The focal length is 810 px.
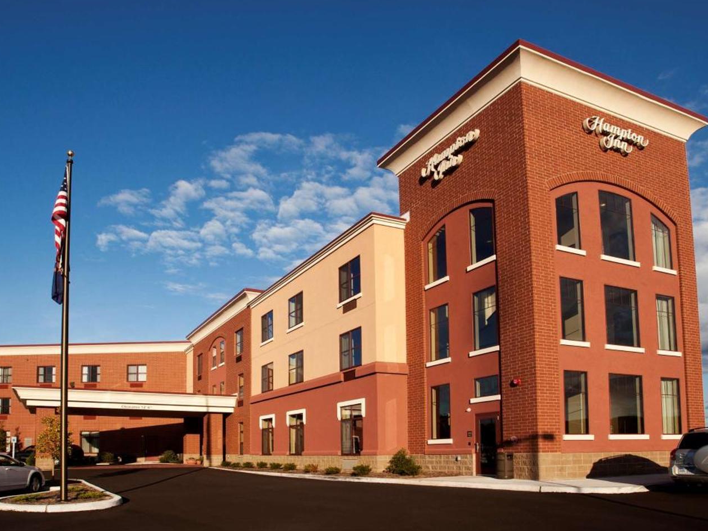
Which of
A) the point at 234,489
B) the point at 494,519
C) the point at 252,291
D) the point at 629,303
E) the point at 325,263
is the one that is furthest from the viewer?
the point at 252,291

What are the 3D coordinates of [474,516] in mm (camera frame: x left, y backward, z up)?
(-2282, -15827, -4765)

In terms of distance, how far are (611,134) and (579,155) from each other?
1912 mm

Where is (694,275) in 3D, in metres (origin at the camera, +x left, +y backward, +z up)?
(-13.49, -33.35, -0.40)

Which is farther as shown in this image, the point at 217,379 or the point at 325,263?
the point at 217,379

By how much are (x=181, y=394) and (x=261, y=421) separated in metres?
6.43

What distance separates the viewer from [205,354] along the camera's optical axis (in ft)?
210

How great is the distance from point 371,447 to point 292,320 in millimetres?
13056

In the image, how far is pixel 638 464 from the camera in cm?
2863

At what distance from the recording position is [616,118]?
32.1 m

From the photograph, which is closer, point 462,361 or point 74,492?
point 74,492

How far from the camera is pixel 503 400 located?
2836 cm

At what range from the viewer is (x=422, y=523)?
48.5 ft

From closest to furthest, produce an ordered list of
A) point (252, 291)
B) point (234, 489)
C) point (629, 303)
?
point (234, 489) < point (629, 303) < point (252, 291)

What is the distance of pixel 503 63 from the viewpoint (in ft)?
96.7

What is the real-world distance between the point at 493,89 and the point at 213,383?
1472 inches

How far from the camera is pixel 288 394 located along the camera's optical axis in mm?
44847

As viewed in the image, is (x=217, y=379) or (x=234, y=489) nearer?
(x=234, y=489)

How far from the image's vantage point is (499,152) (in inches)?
1190

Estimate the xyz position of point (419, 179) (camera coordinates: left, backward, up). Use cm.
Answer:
(-286, -3572, 376)

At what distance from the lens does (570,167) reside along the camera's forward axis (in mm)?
29944

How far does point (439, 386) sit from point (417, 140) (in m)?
10.7

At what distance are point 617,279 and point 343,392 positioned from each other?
1335cm
